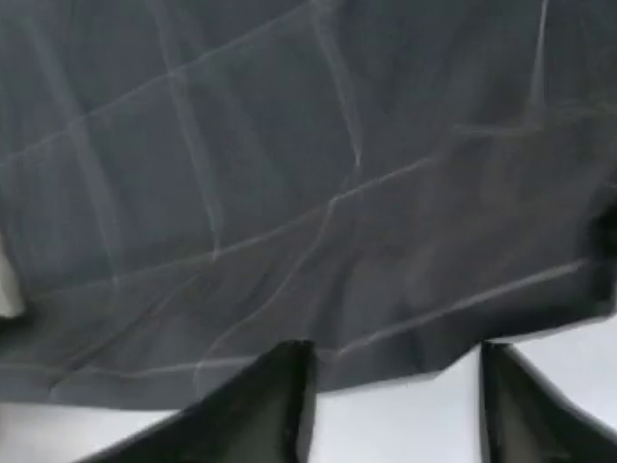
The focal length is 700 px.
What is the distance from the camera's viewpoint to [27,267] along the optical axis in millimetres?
499

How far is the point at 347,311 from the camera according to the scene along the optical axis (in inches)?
11.54

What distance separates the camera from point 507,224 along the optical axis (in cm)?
25.0

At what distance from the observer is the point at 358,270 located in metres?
0.29

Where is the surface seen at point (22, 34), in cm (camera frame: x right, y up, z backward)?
(-16.7, 11.6, -45.1)

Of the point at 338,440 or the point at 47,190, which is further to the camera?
the point at 47,190

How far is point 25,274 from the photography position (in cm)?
50.1

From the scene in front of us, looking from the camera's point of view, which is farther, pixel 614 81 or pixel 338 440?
pixel 338 440

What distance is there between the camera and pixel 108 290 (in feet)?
1.40

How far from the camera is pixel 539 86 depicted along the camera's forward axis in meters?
0.23

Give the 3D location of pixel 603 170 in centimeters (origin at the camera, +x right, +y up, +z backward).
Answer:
(9.5, 2.0, -21.7)

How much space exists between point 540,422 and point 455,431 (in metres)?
0.20

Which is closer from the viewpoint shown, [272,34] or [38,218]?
[272,34]

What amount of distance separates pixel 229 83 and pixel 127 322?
0.499ft

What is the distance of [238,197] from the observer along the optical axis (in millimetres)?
341

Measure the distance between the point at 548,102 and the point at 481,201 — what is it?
0.04 meters

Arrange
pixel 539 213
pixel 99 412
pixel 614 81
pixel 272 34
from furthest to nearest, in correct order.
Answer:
pixel 99 412, pixel 272 34, pixel 539 213, pixel 614 81

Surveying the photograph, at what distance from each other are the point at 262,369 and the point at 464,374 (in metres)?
0.17

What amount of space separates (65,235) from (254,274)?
0.554 feet

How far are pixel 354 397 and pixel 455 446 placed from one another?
5.5 centimetres

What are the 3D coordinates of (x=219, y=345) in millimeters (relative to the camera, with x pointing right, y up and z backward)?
(-42, -55, -347)

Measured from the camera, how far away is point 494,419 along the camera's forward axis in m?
0.13

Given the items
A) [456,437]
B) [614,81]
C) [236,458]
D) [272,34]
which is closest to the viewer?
[236,458]
